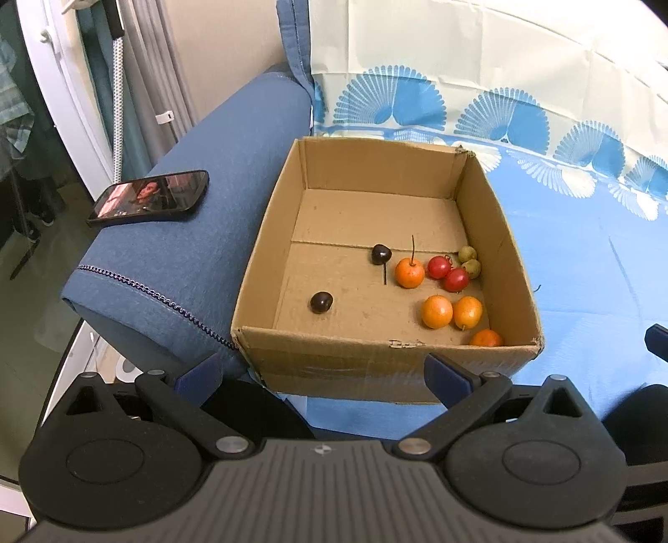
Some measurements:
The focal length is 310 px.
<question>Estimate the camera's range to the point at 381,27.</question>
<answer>That's 51 centimeters.</answer>
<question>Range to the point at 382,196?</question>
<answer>Looks like 50 centimeters.</answer>
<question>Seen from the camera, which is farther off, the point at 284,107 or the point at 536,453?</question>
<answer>The farther one is the point at 284,107.</answer>
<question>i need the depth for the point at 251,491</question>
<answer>It's about 4 centimeters away.</answer>
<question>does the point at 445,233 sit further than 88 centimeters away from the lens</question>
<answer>No</answer>
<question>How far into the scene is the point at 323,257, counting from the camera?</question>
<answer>It's about 42 centimeters away.</answer>
